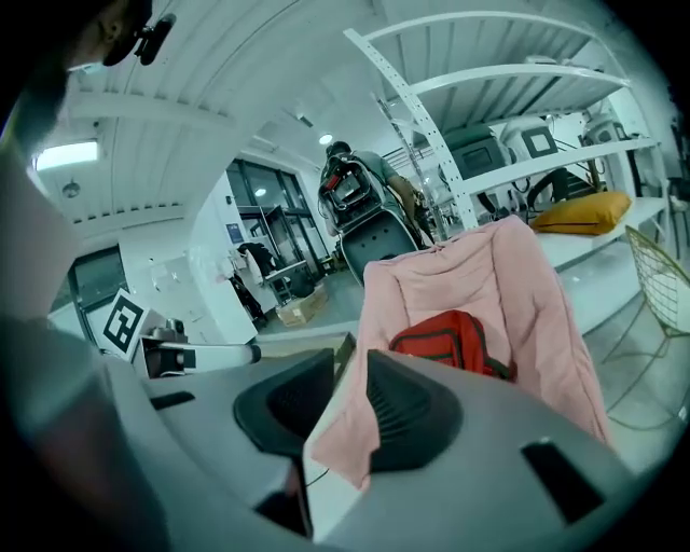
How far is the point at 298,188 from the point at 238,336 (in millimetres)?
6040

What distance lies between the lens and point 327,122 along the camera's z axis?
164.52 inches

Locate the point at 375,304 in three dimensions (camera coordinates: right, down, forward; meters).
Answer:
(0.096, 0.126, 0.598)

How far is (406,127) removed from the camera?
0.63 m

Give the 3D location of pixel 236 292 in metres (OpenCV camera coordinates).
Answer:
(-1.940, 0.371, 2.446)

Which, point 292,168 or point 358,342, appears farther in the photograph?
point 292,168

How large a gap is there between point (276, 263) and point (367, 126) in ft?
18.10

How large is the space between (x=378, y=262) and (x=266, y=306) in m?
3.05

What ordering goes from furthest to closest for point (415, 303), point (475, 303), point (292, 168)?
point (292, 168) → point (415, 303) → point (475, 303)

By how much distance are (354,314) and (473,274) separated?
137.4cm

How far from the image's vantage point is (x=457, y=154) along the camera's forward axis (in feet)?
1.77

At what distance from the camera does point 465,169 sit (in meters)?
0.55

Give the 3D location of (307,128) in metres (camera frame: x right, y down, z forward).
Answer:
(-1.381, -4.639, 4.226)

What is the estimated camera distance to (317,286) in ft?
8.74

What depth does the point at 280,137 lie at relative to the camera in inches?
165.54

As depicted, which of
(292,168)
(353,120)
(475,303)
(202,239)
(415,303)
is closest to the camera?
(475,303)

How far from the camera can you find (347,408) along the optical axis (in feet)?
1.24

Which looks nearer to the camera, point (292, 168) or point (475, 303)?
point (475, 303)

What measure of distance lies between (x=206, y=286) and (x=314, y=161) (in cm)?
615.0

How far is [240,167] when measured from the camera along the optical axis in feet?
13.18

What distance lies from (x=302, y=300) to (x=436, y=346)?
202.3 centimetres

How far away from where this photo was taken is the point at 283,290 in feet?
8.86
